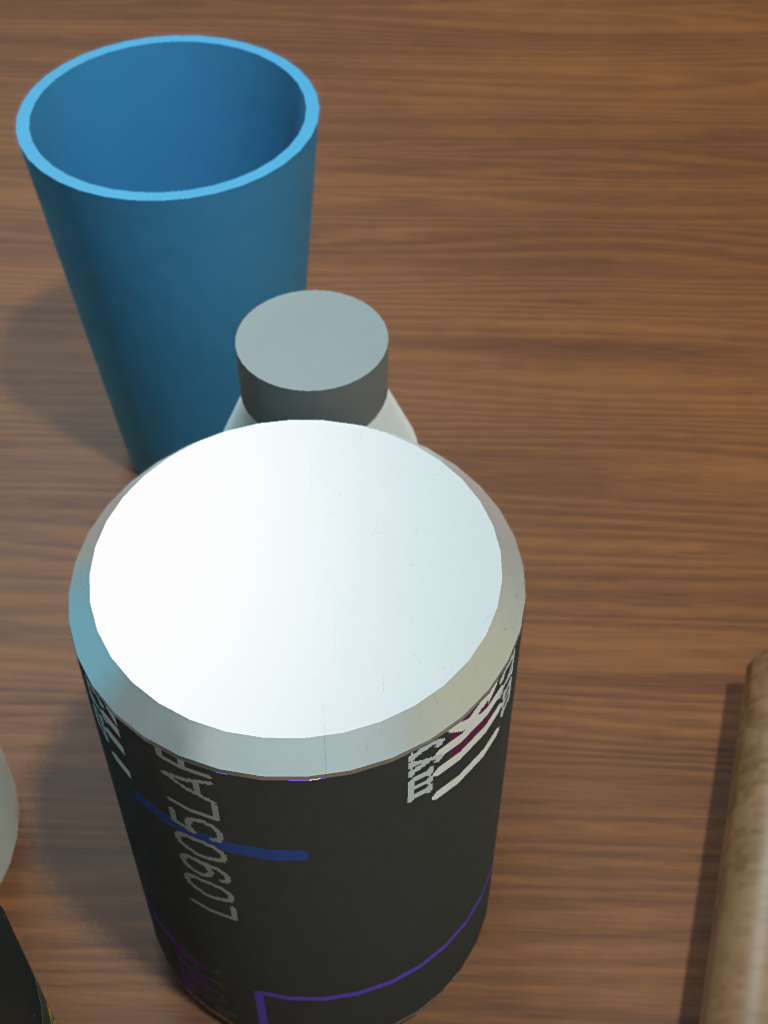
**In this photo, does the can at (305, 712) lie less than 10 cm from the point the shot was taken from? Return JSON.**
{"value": false}

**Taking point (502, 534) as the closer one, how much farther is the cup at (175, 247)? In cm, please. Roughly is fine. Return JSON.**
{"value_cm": 8}

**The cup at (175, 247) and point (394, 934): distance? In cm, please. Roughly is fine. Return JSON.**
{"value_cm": 16}

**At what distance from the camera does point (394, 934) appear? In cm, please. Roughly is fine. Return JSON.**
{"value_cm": 24}

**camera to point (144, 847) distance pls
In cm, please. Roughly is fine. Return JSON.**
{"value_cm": 24}

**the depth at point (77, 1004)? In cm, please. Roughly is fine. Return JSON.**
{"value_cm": 28}

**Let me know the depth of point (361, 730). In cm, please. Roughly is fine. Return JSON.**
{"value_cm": 20}

